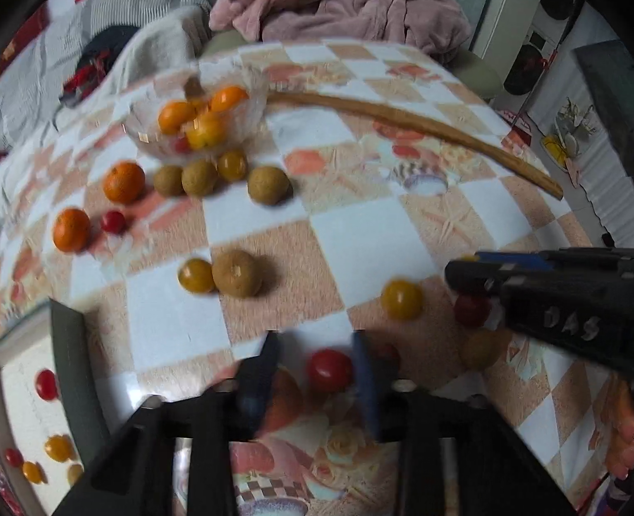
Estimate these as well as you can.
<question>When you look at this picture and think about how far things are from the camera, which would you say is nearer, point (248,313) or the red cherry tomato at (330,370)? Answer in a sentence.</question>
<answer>Of point (248,313) and the red cherry tomato at (330,370), the camera is closer to the red cherry tomato at (330,370).</answer>
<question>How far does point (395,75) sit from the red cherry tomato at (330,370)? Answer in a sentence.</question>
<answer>Measured point to point, the red cherry tomato at (330,370) and point (395,75) are 360 mm apart.</answer>
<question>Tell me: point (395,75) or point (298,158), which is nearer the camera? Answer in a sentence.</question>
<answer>For point (395,75) versus point (298,158), closer to the camera is point (298,158).</answer>
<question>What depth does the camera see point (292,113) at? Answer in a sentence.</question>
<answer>The range from the camera to point (292,113) is 217 mm.</answer>
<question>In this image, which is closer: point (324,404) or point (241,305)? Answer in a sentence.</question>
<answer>Between point (324,404) and point (241,305), the one more in the foreground is point (324,404).</answer>
